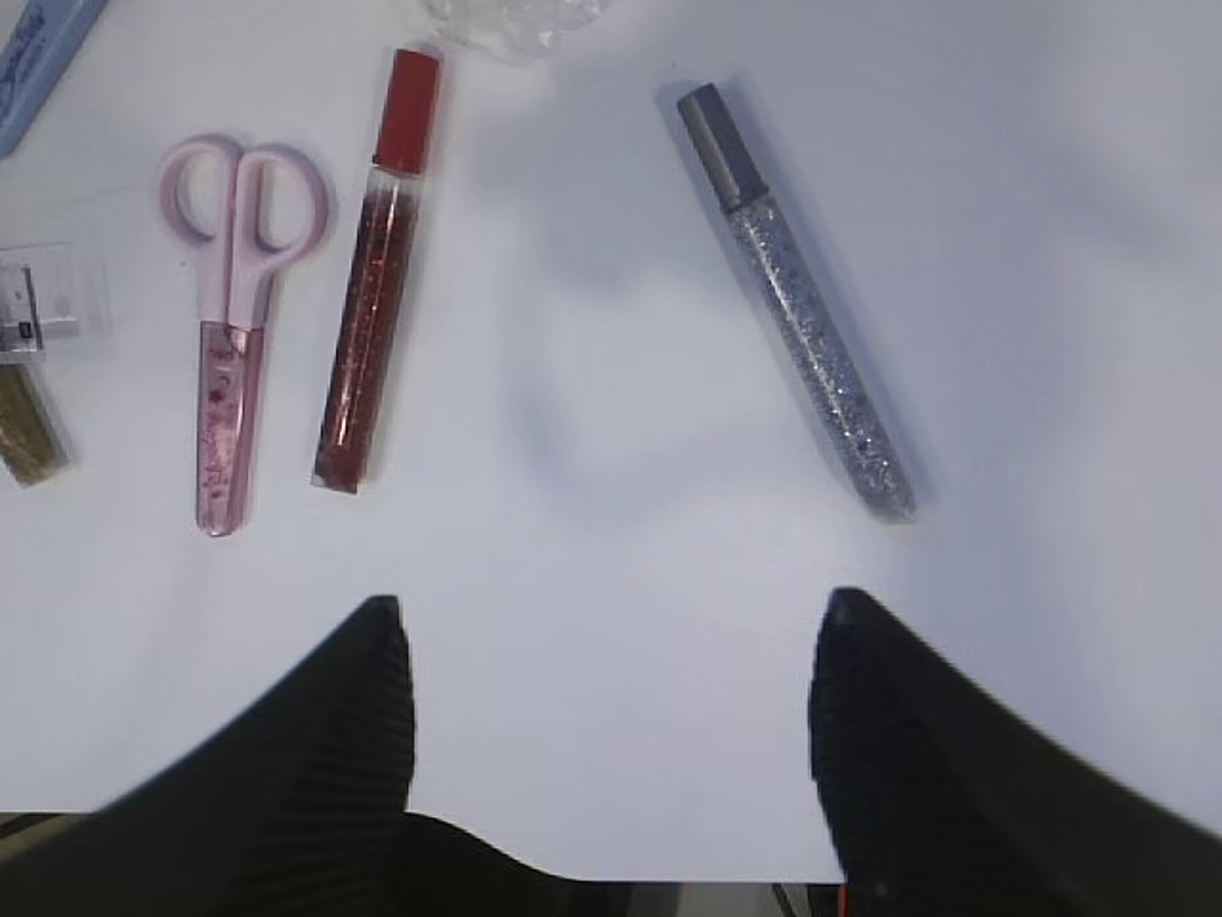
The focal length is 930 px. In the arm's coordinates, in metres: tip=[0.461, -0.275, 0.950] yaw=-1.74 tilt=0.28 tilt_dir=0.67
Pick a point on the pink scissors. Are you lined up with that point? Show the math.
Pink scissors: at (231, 323)
Where the gripper would land: (707, 384)
Error right in the picture ~ -0.145 m
Error up in the picture ~ 0.014 m
Picture right, in the arm's axes = (cos(yaw), sin(yaw)) = (cos(-1.74), sin(-1.74)) = (-0.168, -0.986)
Picture up, in the arm's axes = (-sin(yaw), cos(yaw)) = (0.986, -0.168)
Move = error right * picture right + error up * picture up = -0.145 * (-0.168, -0.986) + 0.014 * (0.986, -0.168) = (0.038, 0.141) m
Target = tip + move = (0.461, -0.275) + (0.038, 0.141) = (0.499, -0.134) m
Length of the move = sqrt(0.038**2 + 0.141**2) = 0.146 m
Lined up (within 0.02 m)? 0.146 >= 0.02, so no
